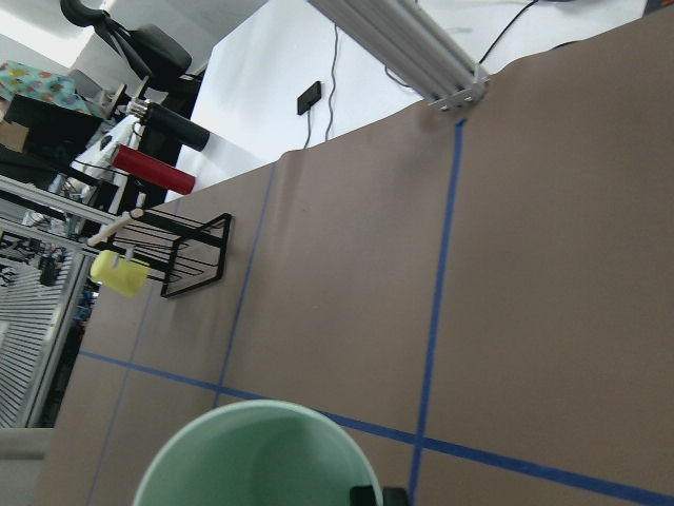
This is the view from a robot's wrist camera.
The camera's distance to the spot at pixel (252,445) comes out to 22.2 centimeters.
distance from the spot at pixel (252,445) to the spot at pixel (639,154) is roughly 38.3 centimeters
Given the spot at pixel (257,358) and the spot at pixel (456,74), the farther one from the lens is the spot at pixel (257,358).
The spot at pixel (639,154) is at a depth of 40.4 centimeters.
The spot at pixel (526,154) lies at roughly 48.6 centimeters from the camera.
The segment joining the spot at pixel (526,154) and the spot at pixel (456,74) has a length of 11.5 centimeters.
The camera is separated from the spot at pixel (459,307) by 48.8 centimeters.
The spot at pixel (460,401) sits 45.5 centimeters from the camera.
